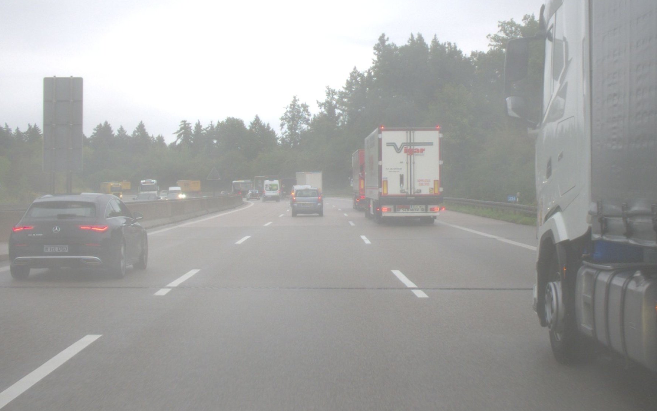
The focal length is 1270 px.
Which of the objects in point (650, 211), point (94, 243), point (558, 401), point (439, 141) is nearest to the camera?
point (650, 211)

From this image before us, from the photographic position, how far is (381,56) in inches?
1974

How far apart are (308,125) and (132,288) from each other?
104 ft

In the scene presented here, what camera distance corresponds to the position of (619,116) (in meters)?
8.55

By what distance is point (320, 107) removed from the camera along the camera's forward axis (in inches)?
1986

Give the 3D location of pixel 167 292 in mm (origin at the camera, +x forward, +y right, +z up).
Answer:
(17886, -2270, -1213)

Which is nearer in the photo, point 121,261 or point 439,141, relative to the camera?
point 121,261

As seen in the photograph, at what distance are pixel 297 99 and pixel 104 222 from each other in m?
31.9

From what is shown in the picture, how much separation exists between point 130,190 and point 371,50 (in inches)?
1272

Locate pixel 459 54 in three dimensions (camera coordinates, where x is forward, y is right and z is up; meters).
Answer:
(49.98, 5.17, 5.90)

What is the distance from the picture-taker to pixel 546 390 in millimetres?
9565

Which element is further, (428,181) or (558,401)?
(428,181)

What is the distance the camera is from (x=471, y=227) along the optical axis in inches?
1980

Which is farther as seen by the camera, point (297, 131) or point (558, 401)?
point (297, 131)

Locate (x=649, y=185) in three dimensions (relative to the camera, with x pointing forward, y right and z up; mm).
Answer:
(7547, 1903, 120)

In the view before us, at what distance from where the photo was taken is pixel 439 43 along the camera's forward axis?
49.9 meters

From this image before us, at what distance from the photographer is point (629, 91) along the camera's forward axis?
8.63 m

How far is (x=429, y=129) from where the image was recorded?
5021 centimetres

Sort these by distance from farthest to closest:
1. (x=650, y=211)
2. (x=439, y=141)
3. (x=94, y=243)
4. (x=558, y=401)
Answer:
(x=439, y=141) → (x=94, y=243) → (x=558, y=401) → (x=650, y=211)

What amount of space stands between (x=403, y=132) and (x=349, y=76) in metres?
3.07

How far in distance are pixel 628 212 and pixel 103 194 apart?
11494 millimetres

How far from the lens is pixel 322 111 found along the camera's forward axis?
50.4 metres

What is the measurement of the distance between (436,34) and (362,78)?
3397 mm
